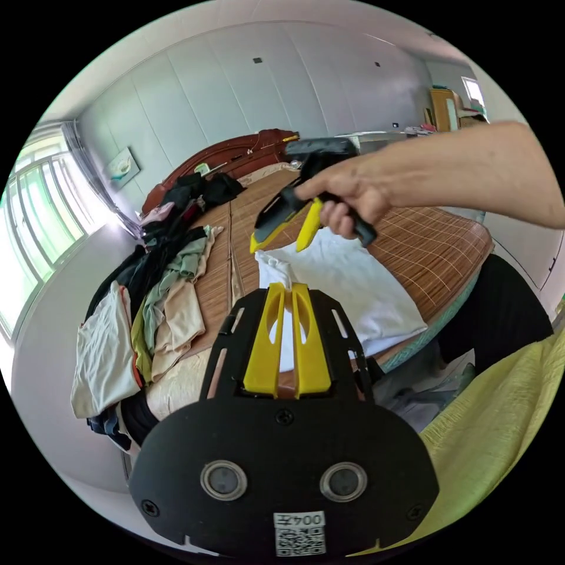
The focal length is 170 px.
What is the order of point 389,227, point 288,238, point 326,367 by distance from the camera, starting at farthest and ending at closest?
point 288,238 → point 389,227 → point 326,367

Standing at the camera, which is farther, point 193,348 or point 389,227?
point 389,227

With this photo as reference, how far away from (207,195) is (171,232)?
0.62 meters

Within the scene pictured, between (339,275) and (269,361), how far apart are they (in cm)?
35.8

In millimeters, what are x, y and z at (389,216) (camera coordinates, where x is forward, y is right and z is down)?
(521, 394, -270)

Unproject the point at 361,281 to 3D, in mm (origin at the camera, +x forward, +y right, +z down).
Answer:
(348, 172, -16)

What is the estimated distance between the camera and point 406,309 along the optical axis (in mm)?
252

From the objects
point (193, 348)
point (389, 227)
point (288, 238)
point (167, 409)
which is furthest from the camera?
point (288, 238)

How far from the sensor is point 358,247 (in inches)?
17.59

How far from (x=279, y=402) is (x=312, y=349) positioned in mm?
31

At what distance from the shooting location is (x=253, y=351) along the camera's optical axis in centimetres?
7.3

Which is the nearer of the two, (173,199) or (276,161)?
(173,199)

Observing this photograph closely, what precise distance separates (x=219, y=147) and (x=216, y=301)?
227.5cm

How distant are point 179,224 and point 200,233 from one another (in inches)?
26.91

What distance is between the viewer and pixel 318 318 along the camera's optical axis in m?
0.09

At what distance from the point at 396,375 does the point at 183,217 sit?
6.679 ft

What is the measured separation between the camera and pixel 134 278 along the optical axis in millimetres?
523

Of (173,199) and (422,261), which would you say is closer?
(422,261)

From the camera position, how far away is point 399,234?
17.74 inches

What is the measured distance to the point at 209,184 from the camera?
1.53m

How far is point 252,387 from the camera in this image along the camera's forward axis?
6.0 centimetres

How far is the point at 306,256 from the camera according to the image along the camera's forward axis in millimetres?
495

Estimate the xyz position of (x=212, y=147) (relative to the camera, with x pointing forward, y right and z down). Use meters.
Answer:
(1.587, -0.946, -1.845)
